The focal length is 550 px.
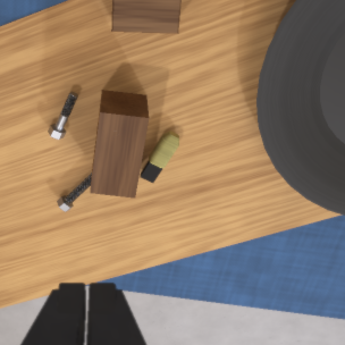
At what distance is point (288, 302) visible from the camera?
1.888 feet

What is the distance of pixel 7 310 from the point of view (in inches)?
55.88

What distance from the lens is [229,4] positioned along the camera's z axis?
0.41m

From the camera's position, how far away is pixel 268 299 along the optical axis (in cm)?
57.1

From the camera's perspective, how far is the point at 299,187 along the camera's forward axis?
478 millimetres

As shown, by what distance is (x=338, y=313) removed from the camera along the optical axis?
588 mm

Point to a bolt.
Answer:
(62, 118)

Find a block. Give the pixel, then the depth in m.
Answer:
[147, 4], 0.374 m

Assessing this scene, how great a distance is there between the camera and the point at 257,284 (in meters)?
0.56

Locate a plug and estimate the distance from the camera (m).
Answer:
(160, 156), 0.460 m

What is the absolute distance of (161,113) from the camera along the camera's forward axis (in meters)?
0.45

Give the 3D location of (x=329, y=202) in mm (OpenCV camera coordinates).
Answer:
(132, 25, 490)
